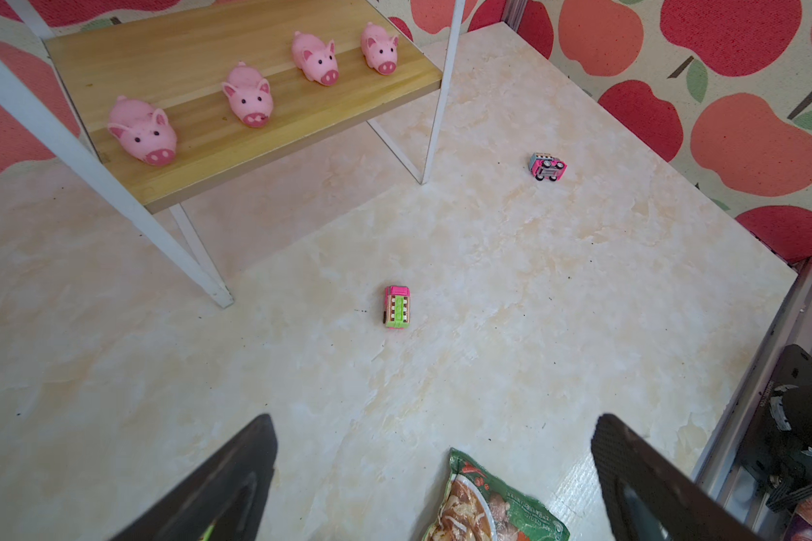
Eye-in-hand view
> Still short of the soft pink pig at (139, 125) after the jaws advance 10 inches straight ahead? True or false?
False
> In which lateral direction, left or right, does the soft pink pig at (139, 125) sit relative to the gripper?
Left
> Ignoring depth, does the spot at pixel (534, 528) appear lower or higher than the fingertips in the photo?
Lower
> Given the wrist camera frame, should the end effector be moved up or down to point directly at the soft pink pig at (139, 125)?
Up
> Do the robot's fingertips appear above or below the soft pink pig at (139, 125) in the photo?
Below
